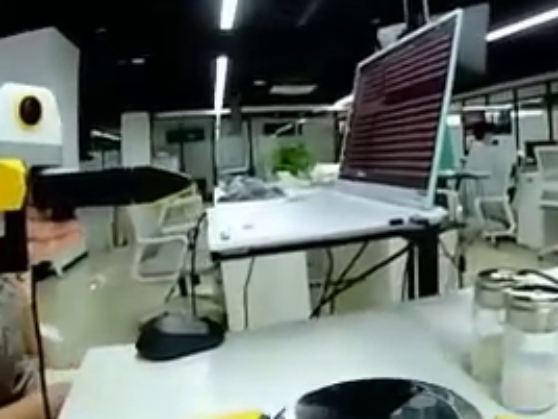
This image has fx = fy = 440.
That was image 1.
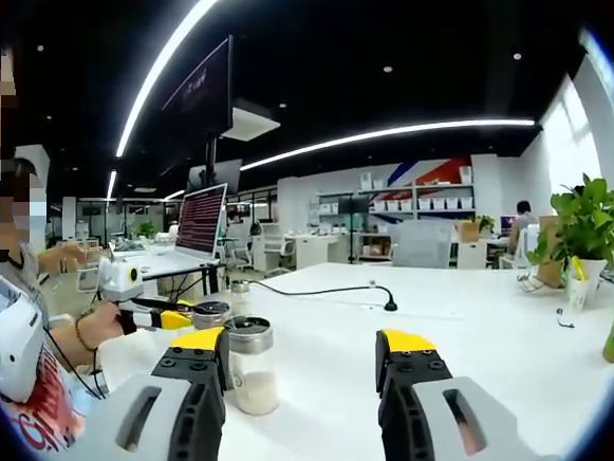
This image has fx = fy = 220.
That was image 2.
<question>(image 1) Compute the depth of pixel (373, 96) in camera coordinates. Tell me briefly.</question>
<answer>About 68.8 centimeters from the camera.</answer>
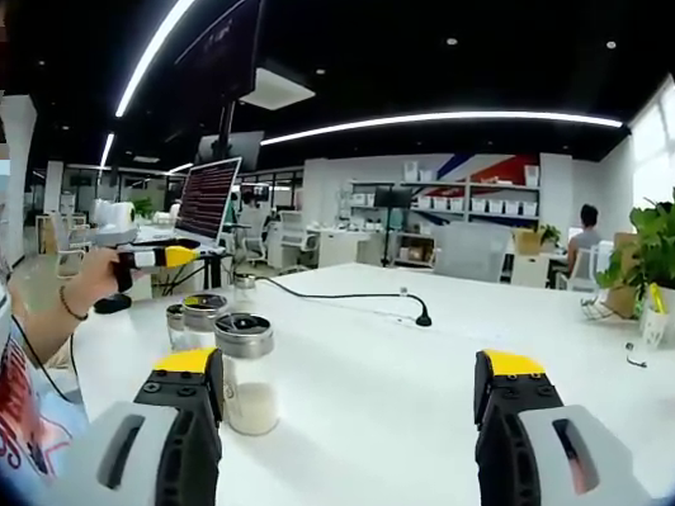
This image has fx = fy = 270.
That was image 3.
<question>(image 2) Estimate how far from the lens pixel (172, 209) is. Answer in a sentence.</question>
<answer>It's about 449.1 centimeters away.</answer>
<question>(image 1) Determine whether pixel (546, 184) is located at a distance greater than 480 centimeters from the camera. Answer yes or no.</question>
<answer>No</answer>
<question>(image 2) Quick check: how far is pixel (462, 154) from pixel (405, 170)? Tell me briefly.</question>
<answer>Just about 152.9 centimeters.</answer>
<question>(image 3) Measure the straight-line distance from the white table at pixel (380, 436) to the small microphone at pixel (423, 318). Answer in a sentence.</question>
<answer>They're about 35.4 centimeters apart.</answer>
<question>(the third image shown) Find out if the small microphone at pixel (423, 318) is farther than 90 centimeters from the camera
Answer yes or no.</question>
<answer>No</answer>
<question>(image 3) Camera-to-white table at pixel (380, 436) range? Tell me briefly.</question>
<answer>23.2 centimeters, roughly.</answer>
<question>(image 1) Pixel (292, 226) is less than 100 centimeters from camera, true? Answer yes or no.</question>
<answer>Yes</answer>
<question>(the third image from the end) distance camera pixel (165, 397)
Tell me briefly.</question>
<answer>Around 35.0 centimeters.</answer>
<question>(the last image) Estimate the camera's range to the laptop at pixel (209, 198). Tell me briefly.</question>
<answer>Depth: 69.5 centimeters.</answer>
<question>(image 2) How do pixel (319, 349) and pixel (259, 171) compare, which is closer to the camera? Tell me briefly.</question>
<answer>Pixel (319, 349).</answer>
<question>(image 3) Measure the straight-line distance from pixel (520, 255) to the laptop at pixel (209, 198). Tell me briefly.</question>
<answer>~270.9 centimeters</answer>
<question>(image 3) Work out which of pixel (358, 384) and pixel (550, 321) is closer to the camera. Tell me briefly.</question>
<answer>Pixel (358, 384), by the look of it.</answer>
